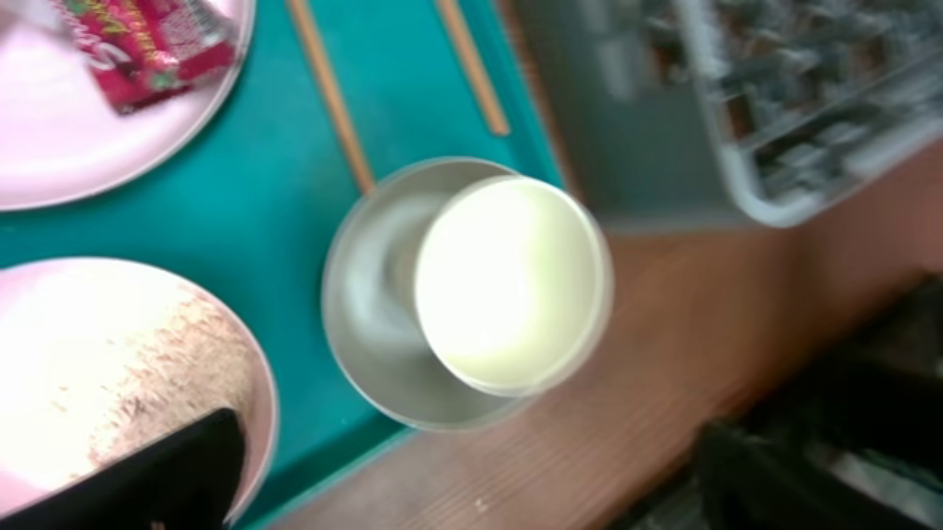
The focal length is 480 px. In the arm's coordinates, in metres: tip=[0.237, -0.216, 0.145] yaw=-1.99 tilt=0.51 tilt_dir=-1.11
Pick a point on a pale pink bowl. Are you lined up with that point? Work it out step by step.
Pale pink bowl: pixel (27, 277)
Where the gripper would land: (373, 318)
Offset right in the image: about -0.120 m
Offset up in the image: about 0.024 m
Image right, in the arm's axes = (cos(yaw), sin(yaw)) = (cos(-1.99), sin(-1.99)) = (-0.407, -0.913)
Image up, in the arm's axes = (-sin(yaw), cos(yaw)) = (0.913, -0.407)
Move = offset right * image right + offset up * image up = -0.120 * (-0.407, -0.913) + 0.024 * (0.913, -0.407) = (0.071, 0.100) m
New position = tip + move = (0.237, -0.216) + (0.071, 0.100) = (0.308, -0.116) m
Length of the move = sqrt(0.071^2 + 0.100^2) = 0.123 m
Lined up (within 0.02 m)? 0.123 >= 0.02, so no
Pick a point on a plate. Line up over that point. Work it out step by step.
Plate: pixel (77, 149)
Where the gripper would land: (373, 318)
Offset right in the image: about -0.117 m
Offset up in the image: about 0.073 m
Image right, in the arm's axes = (cos(yaw), sin(yaw)) = (cos(-1.99), sin(-1.99)) = (-0.407, -0.913)
Image up, in the arm's axes = (-sin(yaw), cos(yaw)) = (0.913, -0.407)
Move = offset right * image right + offset up * image up = -0.117 * (-0.407, -0.913) + 0.073 * (0.913, -0.407) = (0.114, 0.077) m
New position = tip + move = (0.237, -0.216) + (0.114, 0.077) = (0.351, -0.139) m
Length of the move = sqrt(0.114^2 + 0.077^2) = 0.138 m
Already lined up (within 0.02 m)? 0.138 >= 0.02, so no
